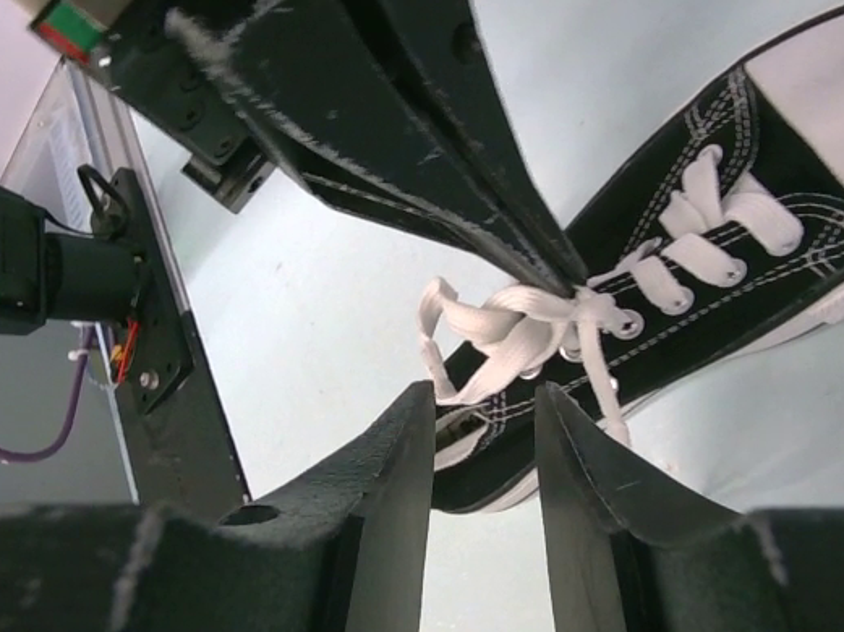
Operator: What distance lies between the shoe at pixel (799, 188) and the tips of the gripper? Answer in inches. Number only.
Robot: 4.2
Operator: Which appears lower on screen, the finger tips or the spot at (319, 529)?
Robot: the spot at (319, 529)
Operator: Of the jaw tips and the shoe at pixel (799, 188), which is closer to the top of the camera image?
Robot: the shoe at pixel (799, 188)
